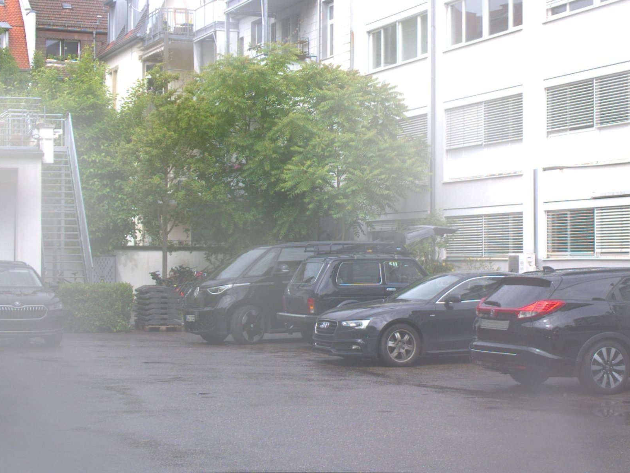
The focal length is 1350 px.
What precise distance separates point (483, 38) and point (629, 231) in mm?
10323

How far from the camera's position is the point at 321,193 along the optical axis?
35603 mm

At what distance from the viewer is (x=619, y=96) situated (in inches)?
1383

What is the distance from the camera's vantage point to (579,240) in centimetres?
3321

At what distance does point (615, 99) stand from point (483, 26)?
8.58 meters

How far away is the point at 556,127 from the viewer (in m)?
34.1

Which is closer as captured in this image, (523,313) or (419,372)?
(523,313)

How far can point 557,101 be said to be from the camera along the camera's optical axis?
34.2m

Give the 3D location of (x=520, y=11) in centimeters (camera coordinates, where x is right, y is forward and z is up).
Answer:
(546, 3585, 593)

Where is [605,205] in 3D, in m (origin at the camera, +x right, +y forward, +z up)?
(6.91, 32.15, 0.73)

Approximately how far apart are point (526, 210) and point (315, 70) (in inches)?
535

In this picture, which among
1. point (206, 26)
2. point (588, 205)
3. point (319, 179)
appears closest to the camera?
point (588, 205)

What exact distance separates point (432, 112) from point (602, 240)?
957 cm

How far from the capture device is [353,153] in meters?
36.7

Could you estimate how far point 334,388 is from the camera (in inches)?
643

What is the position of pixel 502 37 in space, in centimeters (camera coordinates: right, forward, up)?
(509, 3674, 537)

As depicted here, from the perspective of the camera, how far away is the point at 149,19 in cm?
6110

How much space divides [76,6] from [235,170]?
38697mm

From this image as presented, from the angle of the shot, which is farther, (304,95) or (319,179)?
(304,95)

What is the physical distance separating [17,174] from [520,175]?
1333 centimetres

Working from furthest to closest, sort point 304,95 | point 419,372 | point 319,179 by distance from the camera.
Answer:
point 304,95, point 319,179, point 419,372

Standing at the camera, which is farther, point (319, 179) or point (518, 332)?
point (319, 179)

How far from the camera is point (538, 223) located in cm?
3481
